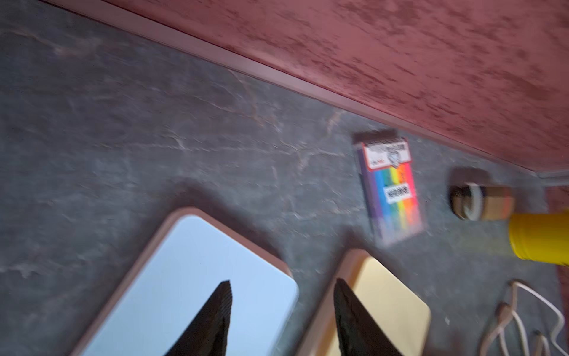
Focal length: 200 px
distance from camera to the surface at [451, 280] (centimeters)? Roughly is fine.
around 33cm
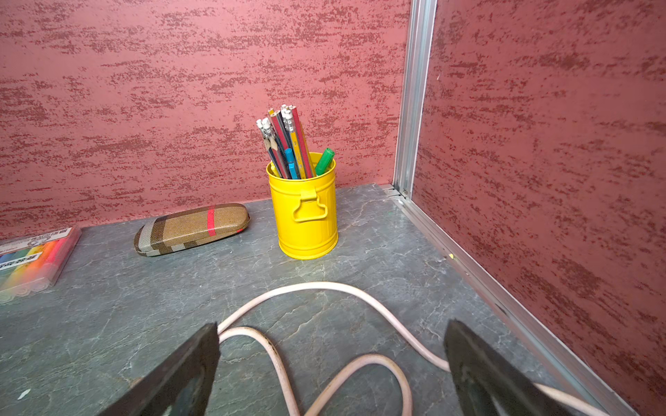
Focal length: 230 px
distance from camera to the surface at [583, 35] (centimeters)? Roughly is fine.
around 22cm
